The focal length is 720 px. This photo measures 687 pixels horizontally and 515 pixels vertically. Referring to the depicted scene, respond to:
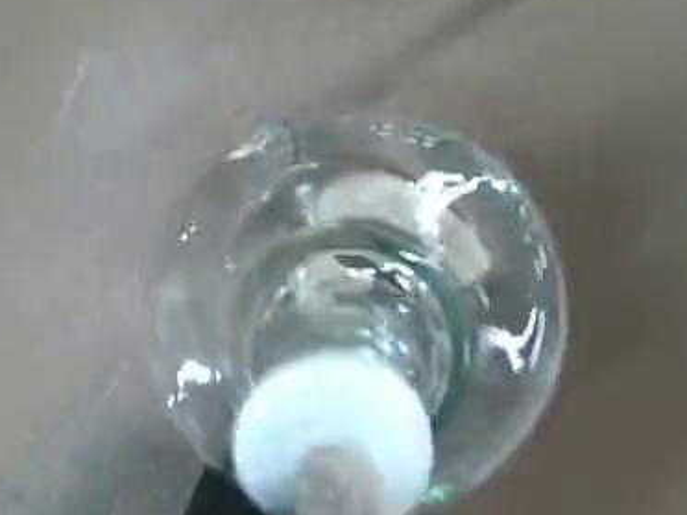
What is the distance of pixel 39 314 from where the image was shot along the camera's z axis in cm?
17.9

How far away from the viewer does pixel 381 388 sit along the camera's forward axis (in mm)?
80

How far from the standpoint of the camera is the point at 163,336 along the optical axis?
170 millimetres

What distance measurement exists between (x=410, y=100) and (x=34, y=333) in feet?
0.362

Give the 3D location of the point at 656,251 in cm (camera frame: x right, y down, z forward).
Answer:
(7.4, -0.1, 16.9)

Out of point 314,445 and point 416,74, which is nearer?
point 314,445

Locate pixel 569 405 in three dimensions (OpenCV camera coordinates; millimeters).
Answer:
(56, 37, 177)

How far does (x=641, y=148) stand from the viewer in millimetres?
165

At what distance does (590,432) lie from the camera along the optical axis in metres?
0.178

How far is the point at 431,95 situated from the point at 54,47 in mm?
89

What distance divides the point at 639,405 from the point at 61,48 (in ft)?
0.537

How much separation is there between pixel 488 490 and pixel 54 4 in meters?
0.159

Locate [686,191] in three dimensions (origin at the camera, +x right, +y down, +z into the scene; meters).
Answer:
(0.079, -0.015, 0.166)

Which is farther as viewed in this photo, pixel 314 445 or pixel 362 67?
pixel 362 67

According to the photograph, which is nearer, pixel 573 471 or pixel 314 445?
pixel 314 445

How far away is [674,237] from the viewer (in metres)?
0.168

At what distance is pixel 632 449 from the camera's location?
17.8cm

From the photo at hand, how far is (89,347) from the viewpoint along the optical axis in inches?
7.07

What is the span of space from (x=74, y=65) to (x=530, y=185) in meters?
0.111

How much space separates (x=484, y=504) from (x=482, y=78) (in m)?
0.106

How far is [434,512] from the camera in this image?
0.183 metres
